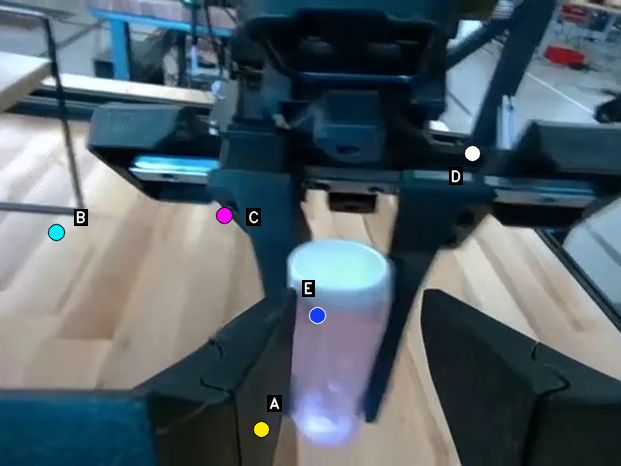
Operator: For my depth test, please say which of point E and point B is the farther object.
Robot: Point B
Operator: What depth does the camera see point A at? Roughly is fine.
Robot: 0.07 metres
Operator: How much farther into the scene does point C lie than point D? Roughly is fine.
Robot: 0.30 metres
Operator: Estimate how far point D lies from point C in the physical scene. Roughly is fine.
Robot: 0.33 metres
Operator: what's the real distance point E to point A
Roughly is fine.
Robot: 0.04 metres
